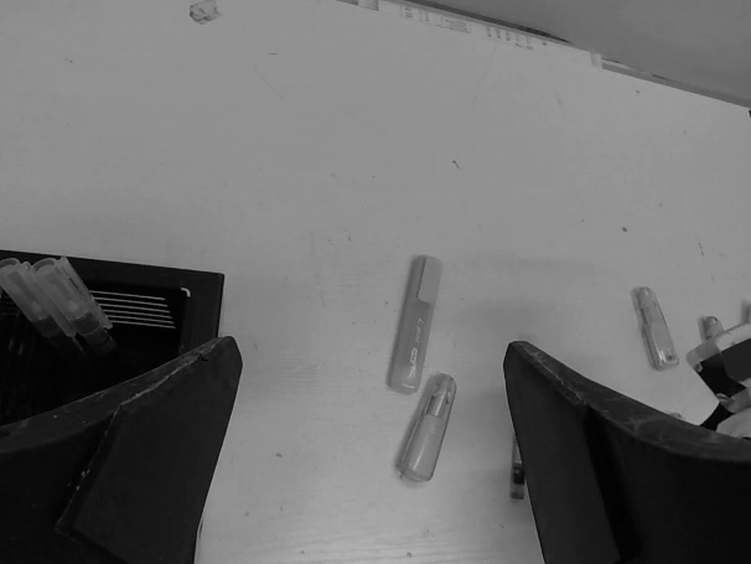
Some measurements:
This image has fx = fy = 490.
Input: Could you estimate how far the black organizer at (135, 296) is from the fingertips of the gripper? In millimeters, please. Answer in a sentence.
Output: Distance from the claw tips to the black organizer at (135, 296) is estimated at 150 millimeters.
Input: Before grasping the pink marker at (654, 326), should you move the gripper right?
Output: Yep
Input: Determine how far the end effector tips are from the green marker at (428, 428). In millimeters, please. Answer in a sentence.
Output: Right now, the green marker at (428, 428) is 247 millimeters from the gripper tips.
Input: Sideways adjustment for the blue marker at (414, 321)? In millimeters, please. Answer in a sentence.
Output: The horizontal offset in the image from the tool tip to the blue marker at (414, 321) is 27 millimeters right.
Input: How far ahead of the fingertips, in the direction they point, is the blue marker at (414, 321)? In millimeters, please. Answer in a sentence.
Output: In the gripper's forward direction, the gap from the tips to the blue marker at (414, 321) measures 156 millimeters.
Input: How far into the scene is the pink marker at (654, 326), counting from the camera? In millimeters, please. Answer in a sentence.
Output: The pink marker at (654, 326) lies at roughly 487 millimeters from the camera.
